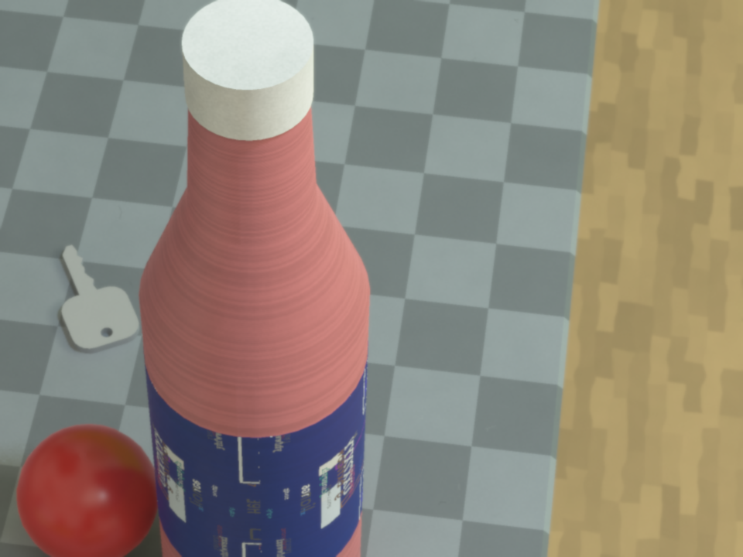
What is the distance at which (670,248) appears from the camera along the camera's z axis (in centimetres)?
157.7

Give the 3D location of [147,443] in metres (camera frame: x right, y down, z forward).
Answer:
(-0.071, 0.053, 0.732)

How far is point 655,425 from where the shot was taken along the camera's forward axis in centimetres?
148.5

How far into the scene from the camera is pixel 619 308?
1.544 metres

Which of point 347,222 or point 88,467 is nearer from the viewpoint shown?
point 88,467

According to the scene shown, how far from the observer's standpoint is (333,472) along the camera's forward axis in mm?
624

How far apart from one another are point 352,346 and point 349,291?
16mm

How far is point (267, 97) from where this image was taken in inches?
20.34

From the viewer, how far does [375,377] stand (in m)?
0.750

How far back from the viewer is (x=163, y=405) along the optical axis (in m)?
0.604

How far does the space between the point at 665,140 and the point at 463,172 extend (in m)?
0.854

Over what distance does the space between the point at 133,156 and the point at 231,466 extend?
0.225 metres

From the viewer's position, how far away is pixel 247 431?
593mm

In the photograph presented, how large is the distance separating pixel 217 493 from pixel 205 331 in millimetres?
66

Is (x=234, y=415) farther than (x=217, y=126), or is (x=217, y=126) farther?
(x=234, y=415)

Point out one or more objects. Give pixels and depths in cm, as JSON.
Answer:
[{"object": "ball", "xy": [87, 493], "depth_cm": 67.3}]

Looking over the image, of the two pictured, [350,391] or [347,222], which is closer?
[350,391]

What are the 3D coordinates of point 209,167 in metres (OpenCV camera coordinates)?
(-0.038, -0.026, 0.539)
